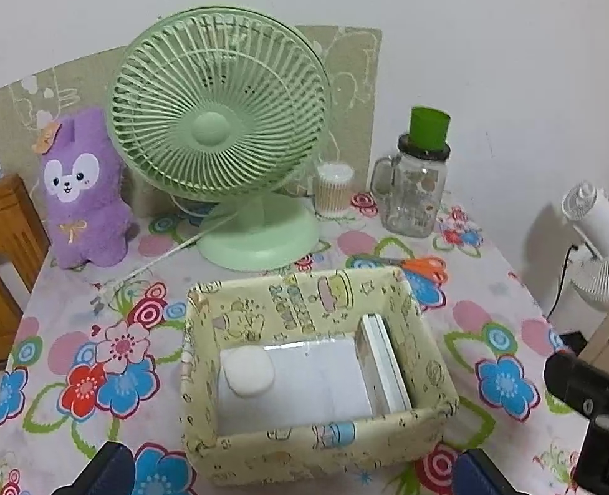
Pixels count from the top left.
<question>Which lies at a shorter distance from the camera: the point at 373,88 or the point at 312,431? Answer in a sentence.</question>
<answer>Of the point at 373,88 and the point at 312,431, nearest the camera position is the point at 312,431.</answer>
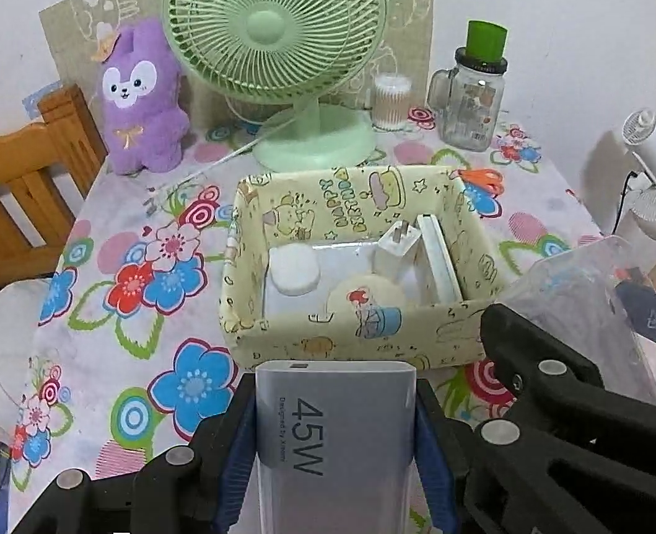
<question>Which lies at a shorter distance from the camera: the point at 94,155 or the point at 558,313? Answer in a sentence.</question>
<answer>Of the point at 94,155 and the point at 558,313, nearest the camera position is the point at 558,313.</answer>
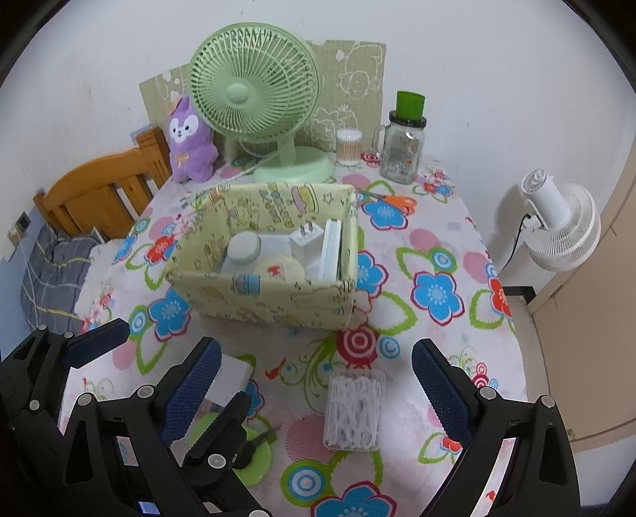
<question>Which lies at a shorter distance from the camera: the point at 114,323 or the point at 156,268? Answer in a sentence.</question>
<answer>Of the point at 114,323 and the point at 156,268, nearest the camera position is the point at 114,323.</answer>
